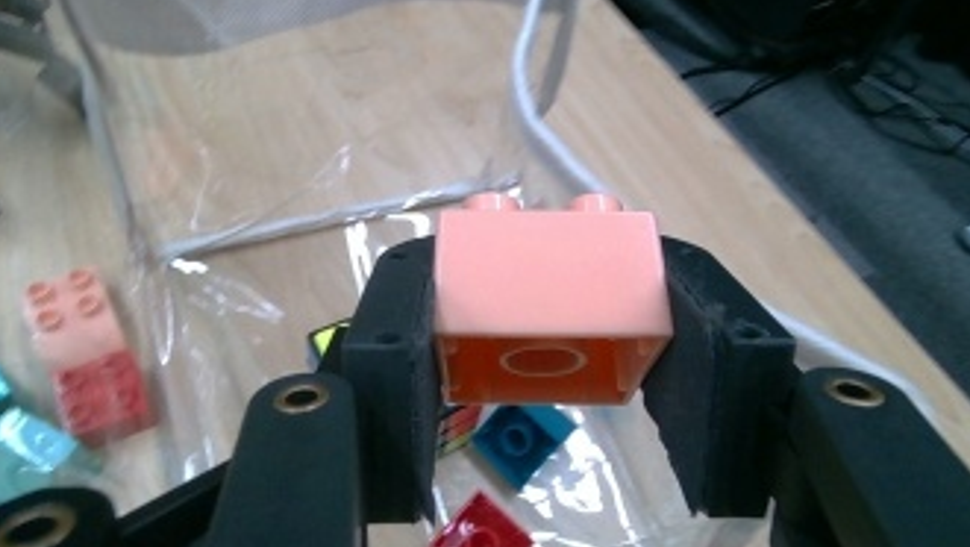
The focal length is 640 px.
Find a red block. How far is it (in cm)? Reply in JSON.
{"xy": [101, 389], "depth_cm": 26.6}
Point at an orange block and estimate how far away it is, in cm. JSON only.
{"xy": [69, 313], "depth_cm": 28.3}
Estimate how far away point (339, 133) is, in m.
0.403
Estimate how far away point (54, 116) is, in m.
0.372
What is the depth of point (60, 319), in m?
0.278
